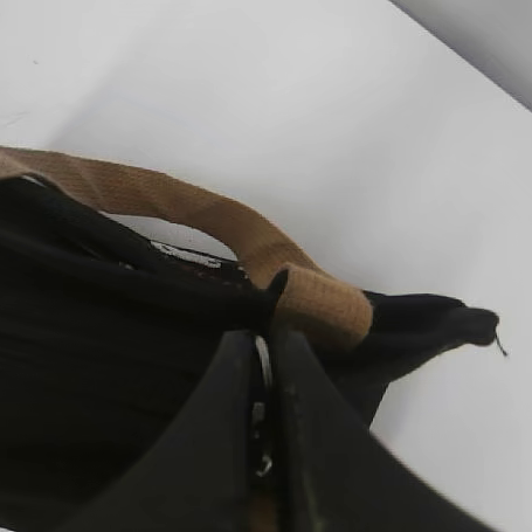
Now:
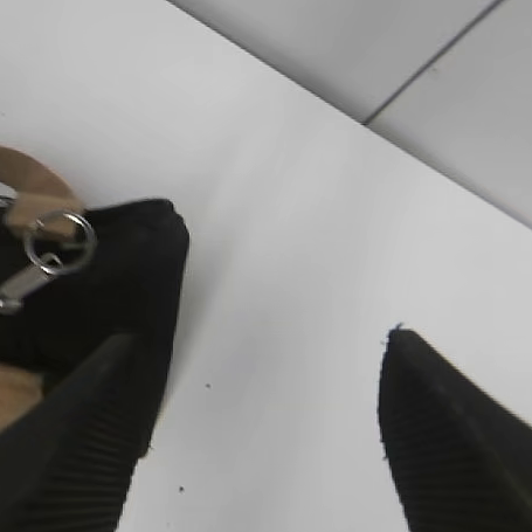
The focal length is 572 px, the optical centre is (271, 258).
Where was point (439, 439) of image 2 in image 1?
on the gripper
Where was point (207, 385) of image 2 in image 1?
hidden
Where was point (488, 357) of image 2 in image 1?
out of view
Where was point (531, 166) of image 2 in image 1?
out of view
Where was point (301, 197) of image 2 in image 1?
out of view
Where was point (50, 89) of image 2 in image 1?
[270, 145]
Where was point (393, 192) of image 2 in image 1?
out of view
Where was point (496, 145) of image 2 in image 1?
out of view
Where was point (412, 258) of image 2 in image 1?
out of view
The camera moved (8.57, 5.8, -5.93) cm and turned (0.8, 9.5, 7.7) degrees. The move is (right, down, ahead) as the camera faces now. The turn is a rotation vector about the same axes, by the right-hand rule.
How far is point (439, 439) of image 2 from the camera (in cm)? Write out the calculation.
Match in image 1: it moves with the camera, so can't triangulate
Estimated depth ~ 8.9 cm
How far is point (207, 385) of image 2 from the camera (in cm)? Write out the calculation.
Match in image 1: hidden, so can't triangulate
Estimated depth ~ 38.6 cm
